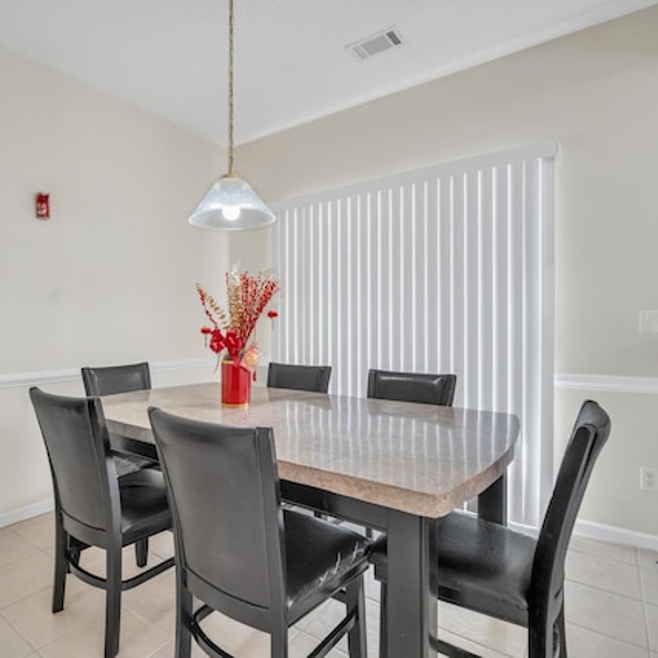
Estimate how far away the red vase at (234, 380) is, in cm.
191.9
